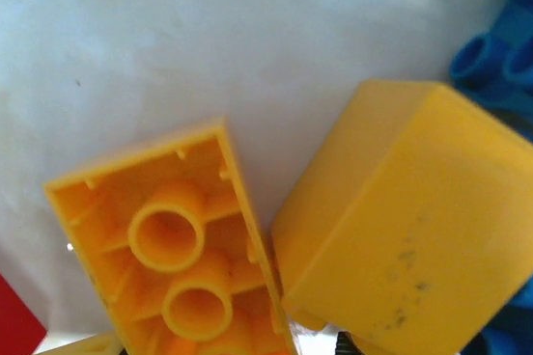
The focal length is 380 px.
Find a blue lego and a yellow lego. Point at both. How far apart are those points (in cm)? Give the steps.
Blue lego: at (514, 345), depth ≈ 7.1 cm
Yellow lego: at (415, 223), depth ≈ 5.7 cm
Gap in the image plane ≈ 3.5 cm
Depth gap = 7.1 - 5.7 = 1.4 cm
Distance = √(gap in the image plane² + depth gap²) = √(3.5² + 1.4²) = 3.8 cm
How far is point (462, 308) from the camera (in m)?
0.062
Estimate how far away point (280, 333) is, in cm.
7.2
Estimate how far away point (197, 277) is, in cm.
7.0
